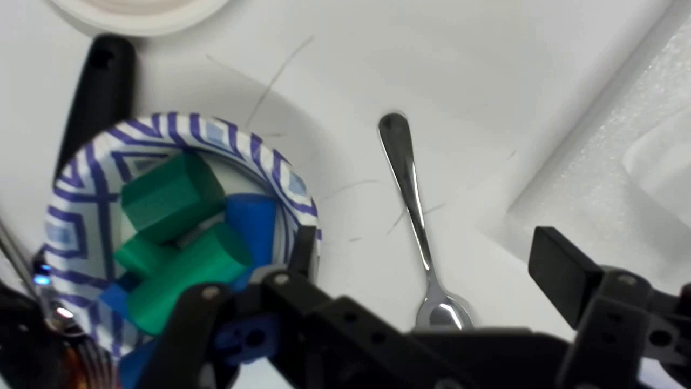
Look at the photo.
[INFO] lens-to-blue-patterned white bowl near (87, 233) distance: 22.9 centimeters
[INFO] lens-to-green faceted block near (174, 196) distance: 21.1 centimeters
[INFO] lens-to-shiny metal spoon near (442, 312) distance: 26.1 centimeters
